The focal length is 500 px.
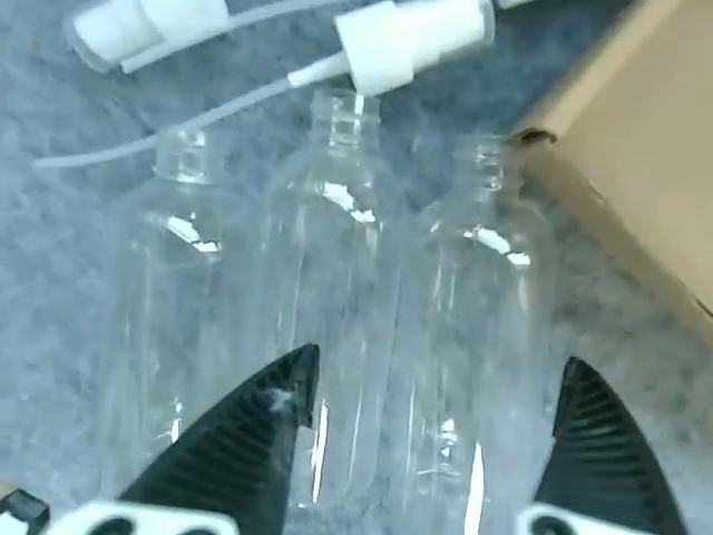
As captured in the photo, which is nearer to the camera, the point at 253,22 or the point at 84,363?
the point at 253,22

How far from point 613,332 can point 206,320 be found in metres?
0.133

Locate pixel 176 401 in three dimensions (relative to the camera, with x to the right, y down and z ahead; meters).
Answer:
(-0.067, 0.046, 0.174)

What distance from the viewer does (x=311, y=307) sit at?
6.53 inches

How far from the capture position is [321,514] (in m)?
0.177

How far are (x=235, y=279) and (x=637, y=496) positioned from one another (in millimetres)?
127

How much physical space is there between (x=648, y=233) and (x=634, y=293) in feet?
0.064

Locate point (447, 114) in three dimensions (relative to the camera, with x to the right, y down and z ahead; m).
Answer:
(0.024, -0.047, 0.154)

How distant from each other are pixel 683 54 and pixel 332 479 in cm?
17.3

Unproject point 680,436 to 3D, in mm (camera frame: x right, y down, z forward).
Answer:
(102, 55, 165)

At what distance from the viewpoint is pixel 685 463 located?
166 mm

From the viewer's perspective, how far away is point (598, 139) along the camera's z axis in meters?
0.150

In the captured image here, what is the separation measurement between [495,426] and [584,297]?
0.169 feet

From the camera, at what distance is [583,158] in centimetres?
15.1

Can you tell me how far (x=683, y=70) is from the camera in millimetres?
146

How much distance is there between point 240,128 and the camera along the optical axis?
0.520 ft

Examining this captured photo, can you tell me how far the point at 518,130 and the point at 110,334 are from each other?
146 mm

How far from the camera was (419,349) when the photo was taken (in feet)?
0.544

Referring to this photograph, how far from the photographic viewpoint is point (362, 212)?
160 millimetres
